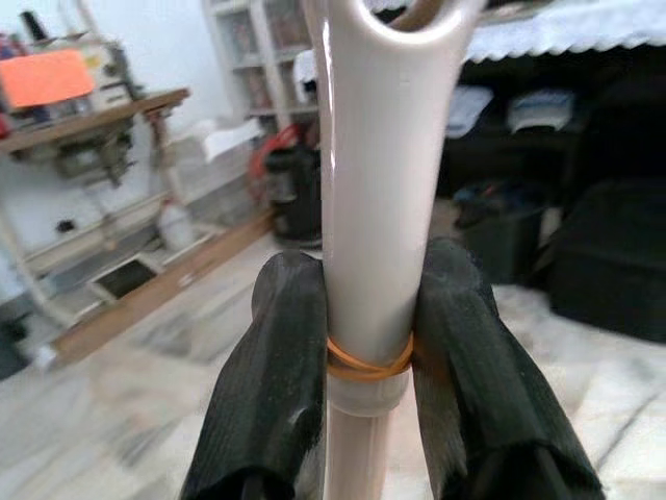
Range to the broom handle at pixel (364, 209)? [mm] 74 millimeters
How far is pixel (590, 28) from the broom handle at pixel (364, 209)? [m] 1.373 meters
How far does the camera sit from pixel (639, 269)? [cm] 95.0 centimeters
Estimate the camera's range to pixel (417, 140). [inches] 2.6 inches
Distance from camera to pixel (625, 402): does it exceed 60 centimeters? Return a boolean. True
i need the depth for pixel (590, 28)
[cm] 112.3 centimeters
